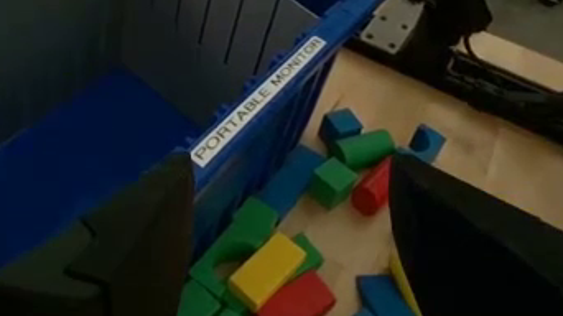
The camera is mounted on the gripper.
So in this frame, is the gripper off to the left or the right of the red block at (303, 298)? Answer: left
Hey, how would you shift the red block at (303, 298) so it ends up where the small yellow block at (264, 274) is? Use the camera's left/right, up/down and forward/back. I need it in cm. No need to be exact. Count right and up and forward as positive. Answer: (-3, 2, -1)
